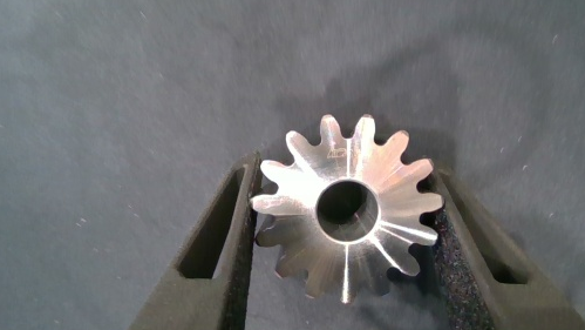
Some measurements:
> the depth at the surface at x=133, y=196?
a) 15cm
b) 24cm
a
> please estimate depth for the surface at x=111, y=107
a) 30cm
b) 7cm
c) 14cm
d) 63cm
c
> How far from the camera would you say the surface at x=558, y=287 is?
a) 5cm
b) 8cm
c) 13cm
d) 21cm
c
